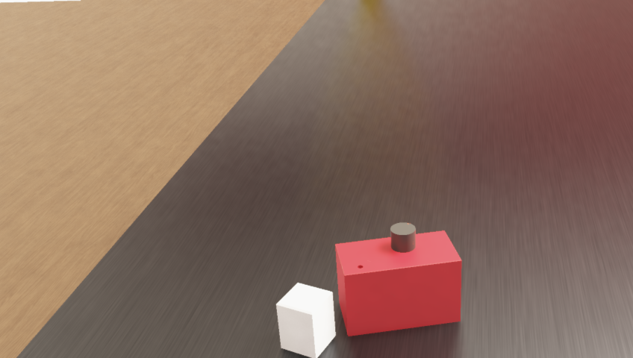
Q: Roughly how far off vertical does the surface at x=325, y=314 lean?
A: 0 degrees
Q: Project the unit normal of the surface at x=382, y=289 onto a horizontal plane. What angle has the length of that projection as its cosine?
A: 0 degrees
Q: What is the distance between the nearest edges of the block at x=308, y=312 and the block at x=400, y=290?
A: 0.4 inches
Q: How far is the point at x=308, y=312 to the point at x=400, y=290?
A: 3.2 inches
